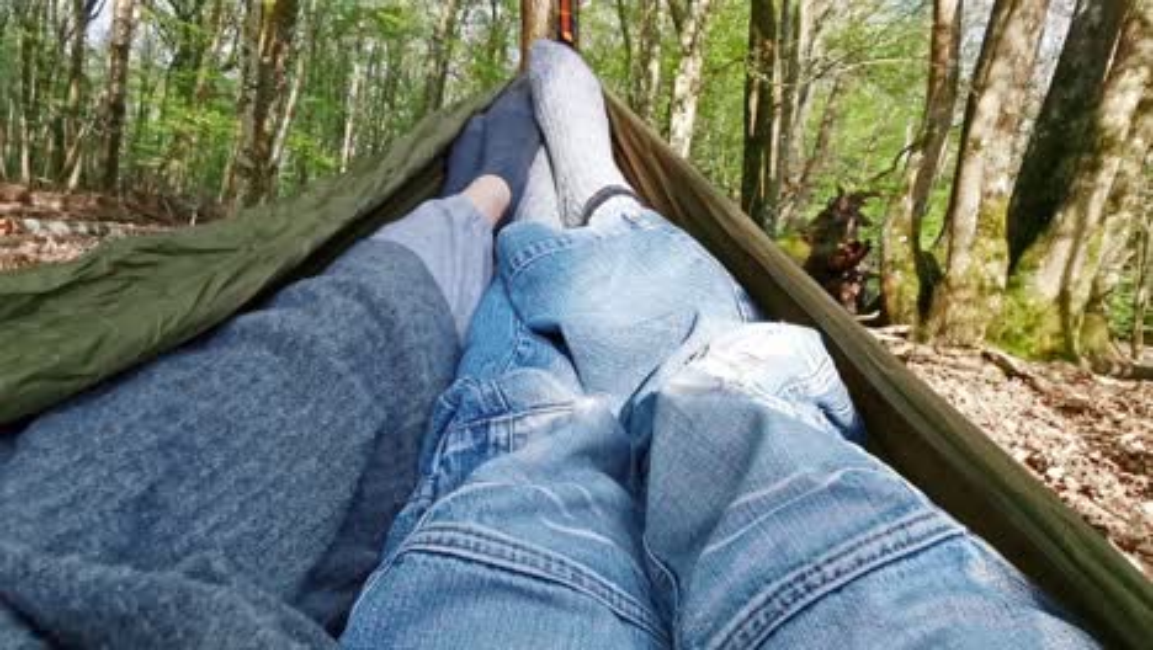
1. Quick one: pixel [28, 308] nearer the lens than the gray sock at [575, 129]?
Yes.
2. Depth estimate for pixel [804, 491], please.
Around 0.686 m.
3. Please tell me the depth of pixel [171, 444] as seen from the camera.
Around 0.706 m.
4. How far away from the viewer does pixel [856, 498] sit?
Around 0.682 m.
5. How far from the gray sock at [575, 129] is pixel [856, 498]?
Around 0.788 m.
